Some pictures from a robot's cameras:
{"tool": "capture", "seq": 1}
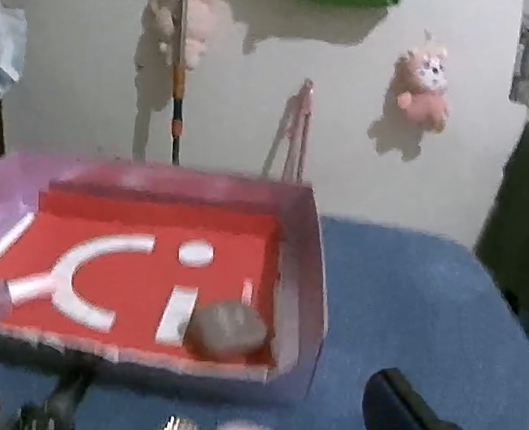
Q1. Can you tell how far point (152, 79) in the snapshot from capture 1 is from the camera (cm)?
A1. about 141.5cm

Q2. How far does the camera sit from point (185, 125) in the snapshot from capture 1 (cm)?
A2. about 148.1cm

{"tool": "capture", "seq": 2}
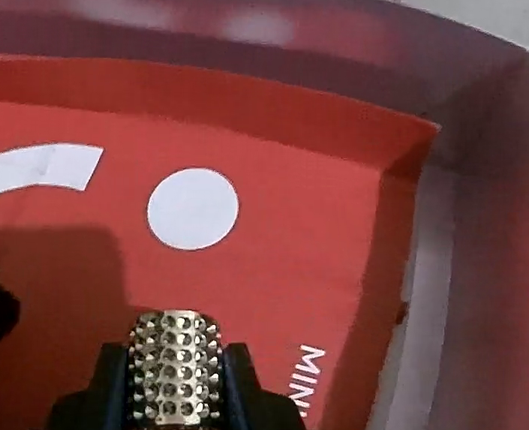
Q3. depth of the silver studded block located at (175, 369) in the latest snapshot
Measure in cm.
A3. about 10.3cm

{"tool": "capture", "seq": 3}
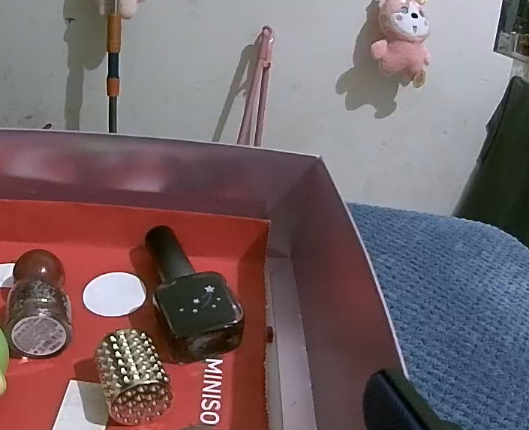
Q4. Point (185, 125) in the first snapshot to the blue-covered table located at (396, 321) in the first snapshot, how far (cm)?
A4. about 122.1cm

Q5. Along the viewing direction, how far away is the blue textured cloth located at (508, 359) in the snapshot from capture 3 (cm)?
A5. about 23.3cm

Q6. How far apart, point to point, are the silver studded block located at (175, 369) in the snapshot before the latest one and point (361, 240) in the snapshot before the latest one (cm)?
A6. about 8.0cm

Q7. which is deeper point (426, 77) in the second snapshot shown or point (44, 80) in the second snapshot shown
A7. point (44, 80) in the second snapshot shown

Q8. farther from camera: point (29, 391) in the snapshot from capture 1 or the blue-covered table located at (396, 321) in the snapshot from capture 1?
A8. the blue-covered table located at (396, 321) in the snapshot from capture 1

